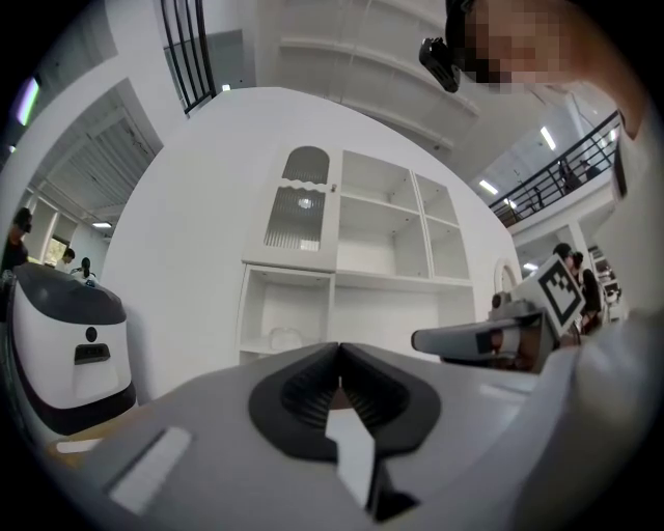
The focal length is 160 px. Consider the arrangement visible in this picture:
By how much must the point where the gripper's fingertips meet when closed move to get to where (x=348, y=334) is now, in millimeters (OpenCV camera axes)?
(52, 269, 578)

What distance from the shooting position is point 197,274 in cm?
60.7

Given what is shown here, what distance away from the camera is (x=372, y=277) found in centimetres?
54.0

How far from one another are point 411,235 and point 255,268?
69.6cm

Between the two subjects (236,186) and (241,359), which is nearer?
(241,359)

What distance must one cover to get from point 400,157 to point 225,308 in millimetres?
1655

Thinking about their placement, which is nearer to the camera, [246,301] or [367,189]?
[246,301]

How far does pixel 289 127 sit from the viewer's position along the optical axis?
3.232 feet

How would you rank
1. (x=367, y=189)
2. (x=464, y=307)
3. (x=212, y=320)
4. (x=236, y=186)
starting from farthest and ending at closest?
(x=367, y=189)
(x=236, y=186)
(x=464, y=307)
(x=212, y=320)

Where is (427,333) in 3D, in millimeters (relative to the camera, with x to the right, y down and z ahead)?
(90, 66, 131)

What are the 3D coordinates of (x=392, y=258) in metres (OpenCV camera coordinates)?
(0.322, -0.035, 0.844)

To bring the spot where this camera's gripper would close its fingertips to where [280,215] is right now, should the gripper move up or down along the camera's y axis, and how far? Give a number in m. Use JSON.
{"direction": "up", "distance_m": 0.227}

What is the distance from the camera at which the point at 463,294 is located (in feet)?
2.202

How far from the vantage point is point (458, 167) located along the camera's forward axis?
3.877m

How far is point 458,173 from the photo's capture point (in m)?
3.937

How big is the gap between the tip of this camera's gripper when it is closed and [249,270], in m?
0.438

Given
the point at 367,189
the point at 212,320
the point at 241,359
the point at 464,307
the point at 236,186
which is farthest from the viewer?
the point at 367,189

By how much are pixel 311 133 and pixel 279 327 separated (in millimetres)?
1358

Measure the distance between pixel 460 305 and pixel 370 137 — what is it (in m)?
1.476

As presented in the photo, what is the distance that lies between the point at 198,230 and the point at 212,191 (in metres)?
0.258

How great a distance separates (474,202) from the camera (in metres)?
1.288

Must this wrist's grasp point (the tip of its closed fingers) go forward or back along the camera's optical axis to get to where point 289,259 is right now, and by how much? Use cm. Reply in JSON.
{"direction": "forward", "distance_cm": 36.0}

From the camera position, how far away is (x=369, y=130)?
1199mm

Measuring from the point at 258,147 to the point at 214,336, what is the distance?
3.834ft

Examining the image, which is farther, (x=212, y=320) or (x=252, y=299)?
(x=212, y=320)

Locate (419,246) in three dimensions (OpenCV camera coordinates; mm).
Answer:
(383, -85, 655)

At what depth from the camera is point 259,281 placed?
563mm
